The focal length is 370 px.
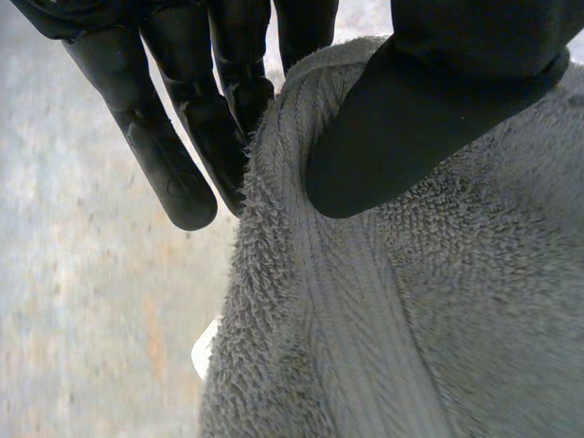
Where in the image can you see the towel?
(444, 316)

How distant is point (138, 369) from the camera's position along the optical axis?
47.7 centimetres

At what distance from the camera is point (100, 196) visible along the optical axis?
0.550 m

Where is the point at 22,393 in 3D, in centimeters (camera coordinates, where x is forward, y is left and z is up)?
(47.3, 34.8, -22.5)

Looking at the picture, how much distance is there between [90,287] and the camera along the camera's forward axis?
51.2 cm

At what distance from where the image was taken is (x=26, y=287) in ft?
1.680

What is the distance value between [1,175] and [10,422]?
34.5 centimetres

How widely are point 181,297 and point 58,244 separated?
0.649ft

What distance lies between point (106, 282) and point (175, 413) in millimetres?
200

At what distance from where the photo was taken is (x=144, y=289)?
0.510 metres

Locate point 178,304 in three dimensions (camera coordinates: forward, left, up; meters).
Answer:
(0.505, 0.155, -0.116)

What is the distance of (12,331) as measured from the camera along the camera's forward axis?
496 mm

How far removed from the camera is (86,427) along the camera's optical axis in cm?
45.4

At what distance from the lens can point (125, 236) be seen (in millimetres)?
533

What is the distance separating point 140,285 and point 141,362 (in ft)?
0.335
